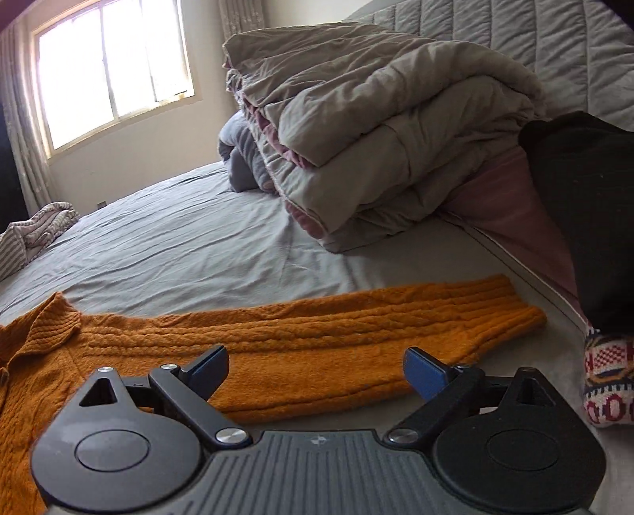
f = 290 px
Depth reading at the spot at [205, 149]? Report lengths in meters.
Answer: Somewhere near 2.04 m.
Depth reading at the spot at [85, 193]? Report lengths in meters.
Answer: Somewhere near 1.71 m.
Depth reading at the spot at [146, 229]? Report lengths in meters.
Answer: Somewhere near 0.64 m.
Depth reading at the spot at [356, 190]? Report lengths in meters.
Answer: Somewhere near 0.34 m.
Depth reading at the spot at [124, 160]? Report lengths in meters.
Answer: Somewhere near 1.78 m.
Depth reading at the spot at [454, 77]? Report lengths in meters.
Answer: Somewhere near 0.31 m.
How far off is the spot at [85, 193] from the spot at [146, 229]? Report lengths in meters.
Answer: Approximately 1.88 m.
